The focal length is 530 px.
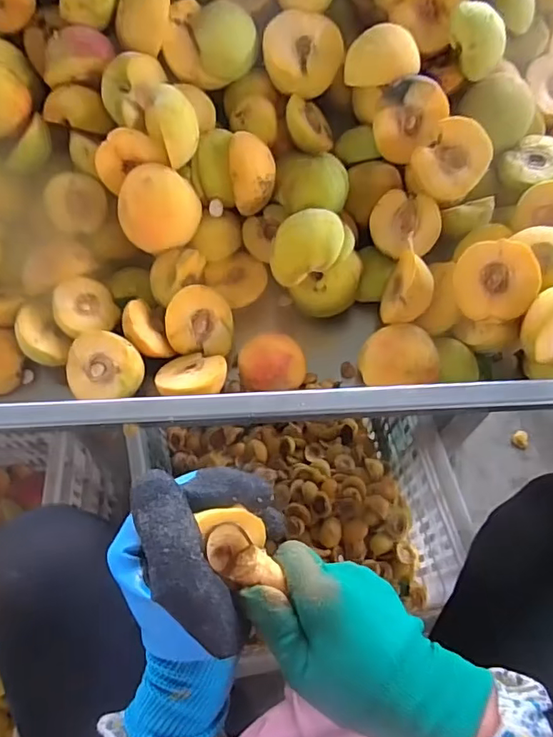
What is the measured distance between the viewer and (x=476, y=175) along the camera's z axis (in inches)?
19.49

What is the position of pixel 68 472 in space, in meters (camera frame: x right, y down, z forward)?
(-0.254, 0.129, 0.628)

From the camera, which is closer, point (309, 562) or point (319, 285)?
point (309, 562)

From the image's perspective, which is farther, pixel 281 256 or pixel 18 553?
pixel 281 256

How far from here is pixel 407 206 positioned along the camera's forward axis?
0.506m

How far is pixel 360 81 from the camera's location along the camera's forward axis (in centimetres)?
51.9

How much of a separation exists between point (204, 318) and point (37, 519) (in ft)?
0.723

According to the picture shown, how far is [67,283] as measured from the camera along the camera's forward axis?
482 mm

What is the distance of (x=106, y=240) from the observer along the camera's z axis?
538 millimetres

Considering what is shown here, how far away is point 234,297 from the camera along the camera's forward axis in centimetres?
50.2

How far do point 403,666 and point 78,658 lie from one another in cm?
23.4

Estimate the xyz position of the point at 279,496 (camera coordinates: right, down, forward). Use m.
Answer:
(0.004, 0.183, 0.724)

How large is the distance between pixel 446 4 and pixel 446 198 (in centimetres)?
19.1

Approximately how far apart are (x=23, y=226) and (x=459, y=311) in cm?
42.9

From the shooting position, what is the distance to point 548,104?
0.569m

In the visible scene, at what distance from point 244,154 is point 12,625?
16.74 inches

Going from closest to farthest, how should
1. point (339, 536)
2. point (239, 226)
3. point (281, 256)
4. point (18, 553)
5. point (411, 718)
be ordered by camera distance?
point (411, 718)
point (18, 553)
point (281, 256)
point (239, 226)
point (339, 536)

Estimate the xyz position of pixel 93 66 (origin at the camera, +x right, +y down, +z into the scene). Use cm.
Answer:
(-16.7, -26.9, 51.2)

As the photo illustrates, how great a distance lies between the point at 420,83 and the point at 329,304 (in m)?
0.199

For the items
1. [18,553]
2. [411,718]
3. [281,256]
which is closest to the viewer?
[411,718]

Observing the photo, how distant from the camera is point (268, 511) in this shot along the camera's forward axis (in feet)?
1.042

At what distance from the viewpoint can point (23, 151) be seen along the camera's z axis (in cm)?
51.6

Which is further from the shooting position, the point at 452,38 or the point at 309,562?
the point at 452,38
